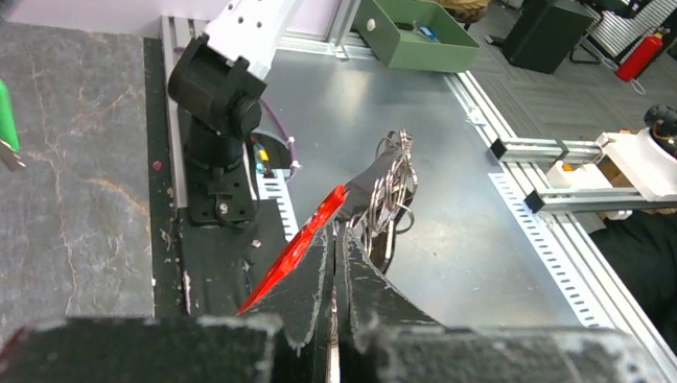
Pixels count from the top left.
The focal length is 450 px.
> Tell me how far into the scene the point at (620,263) sits, measured from the camera.
Approx. 0.76 meters
> Say which is more distant from the camera: the point at (55,87) or the point at (586,101).
The point at (586,101)
> Distance, the point at (544,68) to the point at (55,87)?
Approx. 3.23 meters
> What's the depth of the point at (648,29) in this frame?
Approx. 3.54 meters
> Please tell me the depth of the point at (372,218) as seen from the camera.
Approx. 0.17 meters
> Is the point at (544,68) more distant from the camera than 7 meters?
No
> Please report the distance between the lens and the point at (603,61).
Approx. 3.73 meters
